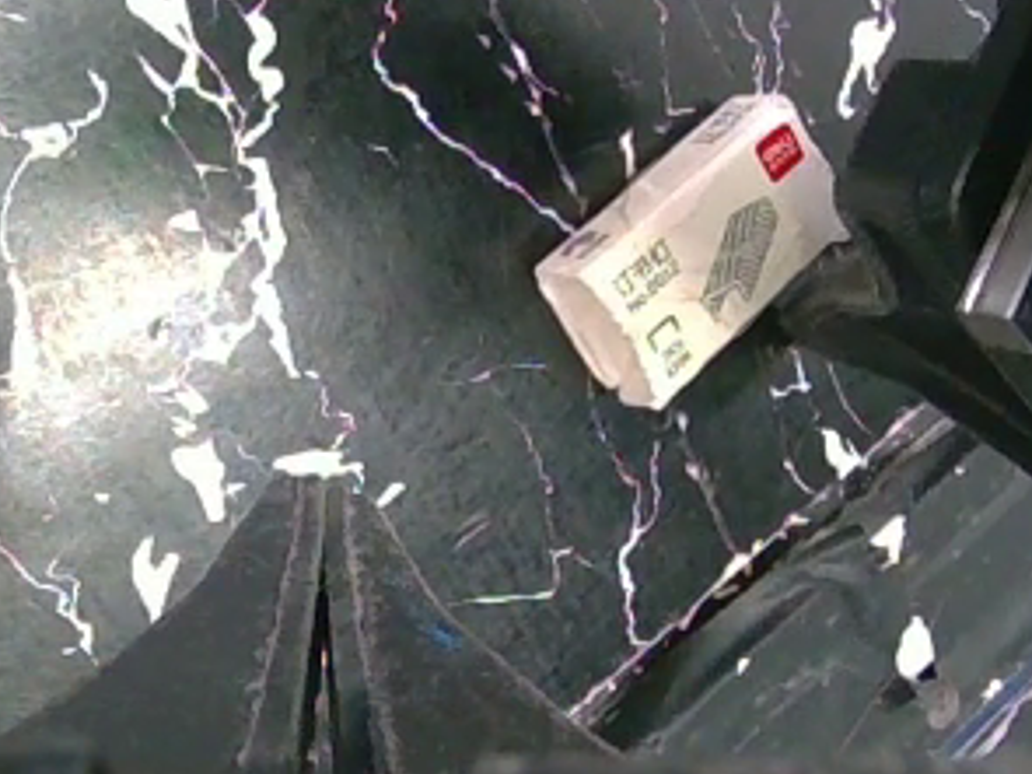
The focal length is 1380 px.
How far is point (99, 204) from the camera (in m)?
0.215
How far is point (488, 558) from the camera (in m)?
0.257
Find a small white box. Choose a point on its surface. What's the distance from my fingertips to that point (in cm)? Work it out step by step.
Where the fingertips would meet: at (320, 518), depth: about 14.9 cm
Small white box: at (669, 271), depth: about 24.3 cm
Ahead = object depth - fingertip depth = 24.3 - 14.9 = 9.4 cm
Right of the fingertips: about 6.0 cm
Down from the fingertips: about -3.2 cm
Straight-line distance = sqrt(ahead^2 + right^2 + down^2) = sqrt(9.4^2 + 6.0^2 + (-3.2)^2) = 11.6 cm
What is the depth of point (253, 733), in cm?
8.1
